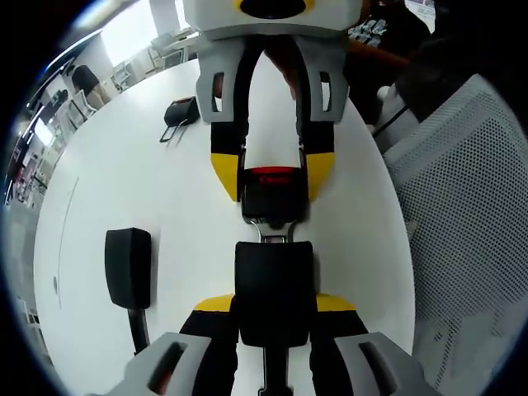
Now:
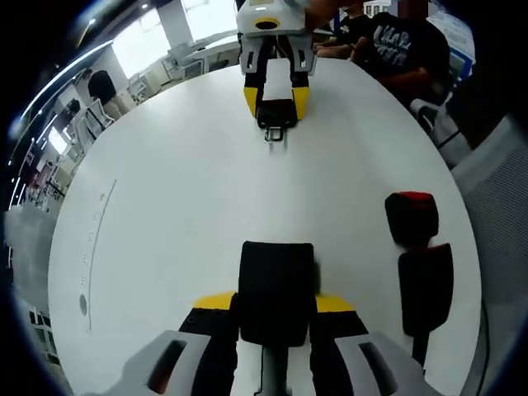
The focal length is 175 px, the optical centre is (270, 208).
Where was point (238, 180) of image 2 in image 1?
[139, 172]
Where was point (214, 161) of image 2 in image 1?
[131, 157]
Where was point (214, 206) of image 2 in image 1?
[121, 195]
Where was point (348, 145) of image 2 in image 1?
hidden
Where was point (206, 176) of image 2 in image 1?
[123, 170]
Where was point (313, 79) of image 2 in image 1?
hidden
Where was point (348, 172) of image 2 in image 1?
hidden
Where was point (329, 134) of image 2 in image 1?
hidden
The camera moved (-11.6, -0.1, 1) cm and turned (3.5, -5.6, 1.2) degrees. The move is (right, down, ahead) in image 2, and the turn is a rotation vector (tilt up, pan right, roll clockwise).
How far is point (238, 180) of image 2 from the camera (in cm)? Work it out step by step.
Match in image 1: (139, 172)
Lens distortion: too large to triangulate
Depth ≈ 18.1 cm
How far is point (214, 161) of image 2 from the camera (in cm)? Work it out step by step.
Match in image 1: (131, 157)
Lens distortion: too large to triangulate
Depth ≈ 20.0 cm
